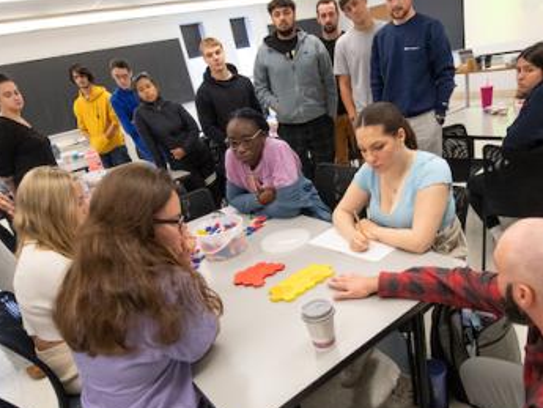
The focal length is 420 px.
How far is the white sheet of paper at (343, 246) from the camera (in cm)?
169.9
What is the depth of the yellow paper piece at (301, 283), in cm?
149.8
